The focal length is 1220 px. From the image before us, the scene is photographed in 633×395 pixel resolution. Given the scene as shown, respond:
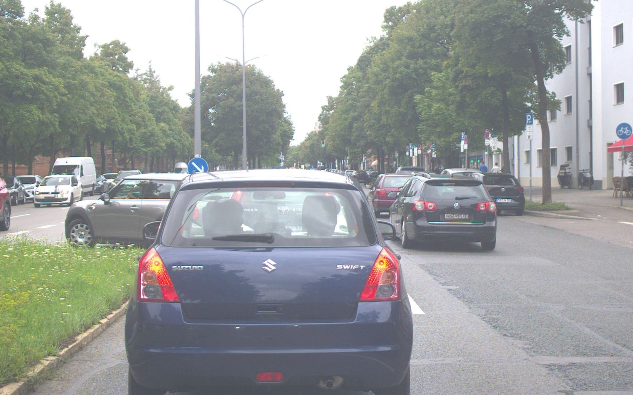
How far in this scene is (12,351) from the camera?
8.00 metres

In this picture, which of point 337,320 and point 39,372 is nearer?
point 337,320

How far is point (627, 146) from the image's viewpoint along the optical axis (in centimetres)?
5252

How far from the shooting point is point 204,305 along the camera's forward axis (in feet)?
22.3

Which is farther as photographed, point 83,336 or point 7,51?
point 7,51

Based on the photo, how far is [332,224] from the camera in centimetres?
720

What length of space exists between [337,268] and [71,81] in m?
60.0

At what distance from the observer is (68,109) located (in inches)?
3100

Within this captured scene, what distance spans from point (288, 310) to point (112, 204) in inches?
605

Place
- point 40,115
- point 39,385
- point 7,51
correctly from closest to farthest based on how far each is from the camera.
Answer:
point 39,385 → point 7,51 → point 40,115

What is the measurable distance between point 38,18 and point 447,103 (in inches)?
889

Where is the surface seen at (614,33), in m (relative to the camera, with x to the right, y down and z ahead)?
(15.32, -8.39, 62.50)

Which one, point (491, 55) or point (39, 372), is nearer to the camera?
point (39, 372)

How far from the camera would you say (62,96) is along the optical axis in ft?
214

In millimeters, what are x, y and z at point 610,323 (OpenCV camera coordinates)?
(2958, 1264, 12287)

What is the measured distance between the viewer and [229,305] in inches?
264

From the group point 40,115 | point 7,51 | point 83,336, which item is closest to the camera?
point 83,336

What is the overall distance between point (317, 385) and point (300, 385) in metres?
0.10

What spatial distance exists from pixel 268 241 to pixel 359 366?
0.96 meters

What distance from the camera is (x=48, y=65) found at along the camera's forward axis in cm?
6568

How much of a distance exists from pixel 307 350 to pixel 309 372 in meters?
0.18

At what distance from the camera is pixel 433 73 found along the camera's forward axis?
6567 cm

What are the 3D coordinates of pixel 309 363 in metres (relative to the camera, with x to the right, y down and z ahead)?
(-0.04, 0.91, 6.75)
